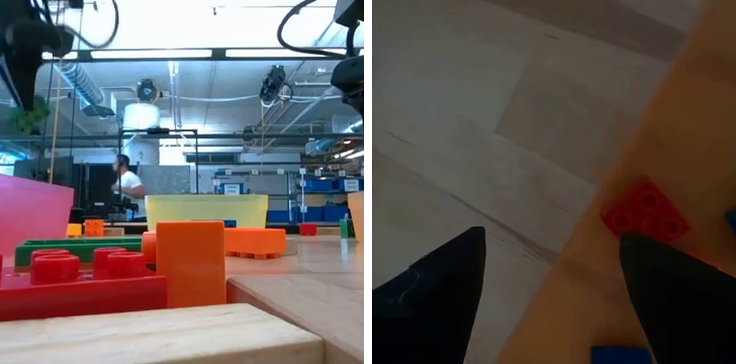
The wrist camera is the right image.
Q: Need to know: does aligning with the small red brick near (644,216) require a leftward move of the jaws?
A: No
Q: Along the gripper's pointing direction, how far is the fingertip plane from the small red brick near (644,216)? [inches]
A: 2
